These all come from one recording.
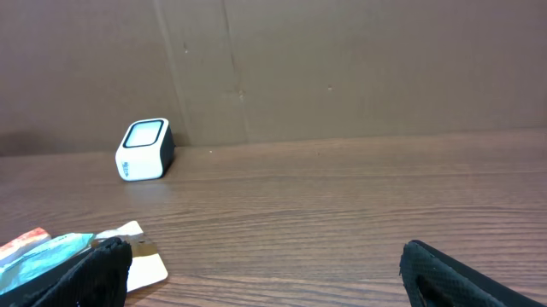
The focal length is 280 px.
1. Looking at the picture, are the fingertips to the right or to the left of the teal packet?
right
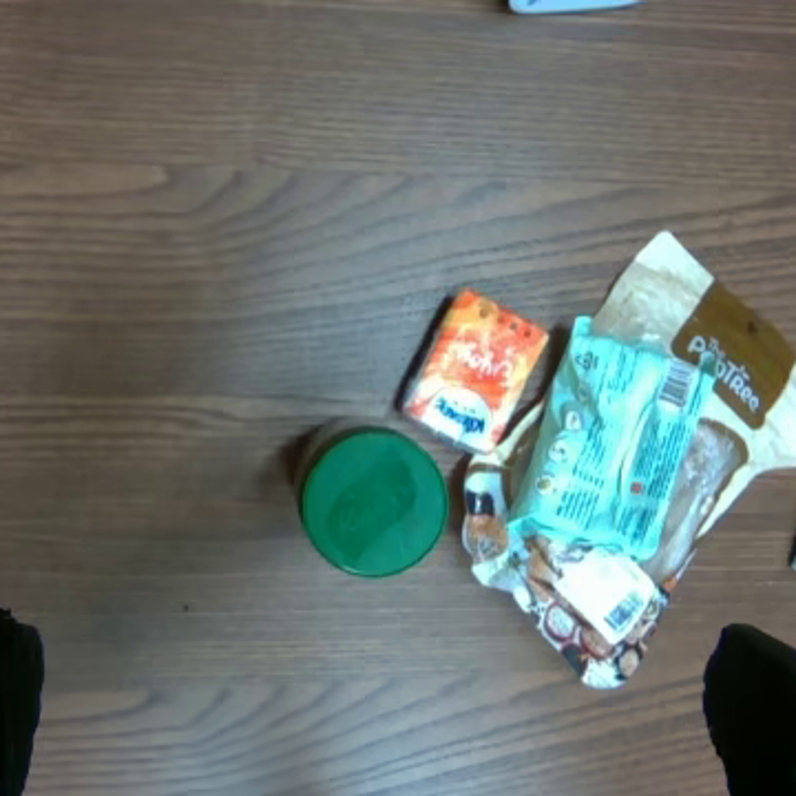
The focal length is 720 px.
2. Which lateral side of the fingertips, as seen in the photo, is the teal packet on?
right
